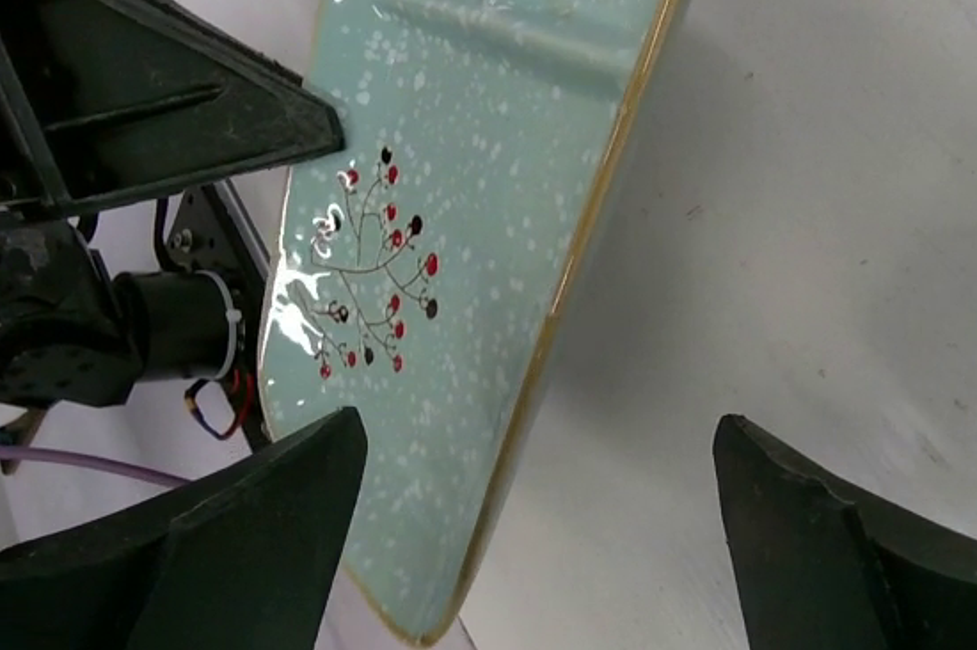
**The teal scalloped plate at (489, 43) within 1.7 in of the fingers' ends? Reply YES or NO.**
NO

